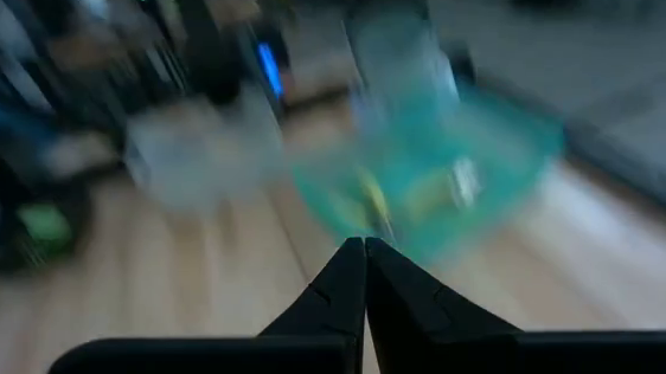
Point column 487, row 69 is how far from the camera? Use centimetres. Roughly is fine.

Around 239 centimeters

how far apart point column 348, row 225 and point column 603, row 90
Use centimetres. Roughly is fine.

Around 219 centimeters

What depth does the camera see point column 149, row 328 at? Use centimetres. Roughly is fine.

Around 37 centimeters

How far is point column 213, row 60 from me, looking through this camera? Use centimetres. Roughly is fine.

Around 58 centimeters

i need the depth for point column 603, row 90
Use centimetres. Roughly is fine.

Around 200 centimeters

Measure point column 487, row 69 to point column 149, row 328, straight line. Use centimetres. Roughly is fine.

Around 246 centimeters

